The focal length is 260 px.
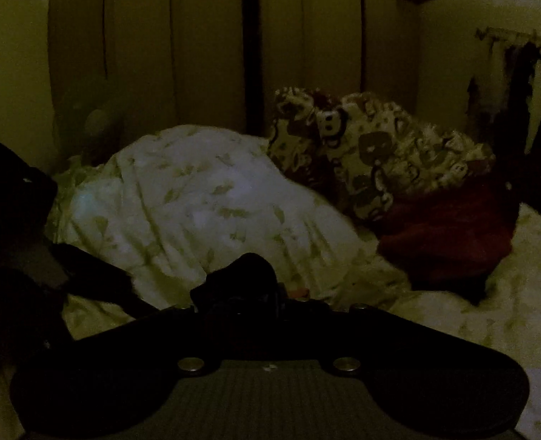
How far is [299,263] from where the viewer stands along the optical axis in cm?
44.2

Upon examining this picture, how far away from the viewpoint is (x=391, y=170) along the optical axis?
0.465 meters

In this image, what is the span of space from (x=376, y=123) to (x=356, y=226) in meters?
0.207

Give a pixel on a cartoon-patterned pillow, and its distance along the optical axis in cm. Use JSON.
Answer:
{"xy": [384, 150], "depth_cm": 45.8}

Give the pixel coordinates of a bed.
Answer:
(512,310)

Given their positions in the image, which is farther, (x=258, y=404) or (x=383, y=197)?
(x=383, y=197)

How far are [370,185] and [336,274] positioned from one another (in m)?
0.175

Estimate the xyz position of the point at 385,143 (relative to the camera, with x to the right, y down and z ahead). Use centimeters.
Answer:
(21.5, -14.3, 45.6)

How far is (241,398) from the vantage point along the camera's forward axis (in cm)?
4.6

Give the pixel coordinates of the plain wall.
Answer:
[448, 53]

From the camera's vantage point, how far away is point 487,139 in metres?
1.241

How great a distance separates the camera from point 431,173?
461mm

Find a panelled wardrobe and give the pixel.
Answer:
[205,60]

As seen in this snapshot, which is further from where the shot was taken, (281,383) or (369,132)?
(369,132)

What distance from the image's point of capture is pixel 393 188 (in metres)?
0.477

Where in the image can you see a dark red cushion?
(448, 232)

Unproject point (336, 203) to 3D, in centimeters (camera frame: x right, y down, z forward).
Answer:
(13.1, -3.2, 52.4)

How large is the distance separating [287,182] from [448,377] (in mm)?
473

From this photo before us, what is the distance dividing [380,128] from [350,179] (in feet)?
0.386

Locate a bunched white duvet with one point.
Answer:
(205, 203)

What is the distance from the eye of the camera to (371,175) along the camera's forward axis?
46.9 cm

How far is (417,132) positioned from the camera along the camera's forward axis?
0.484 metres
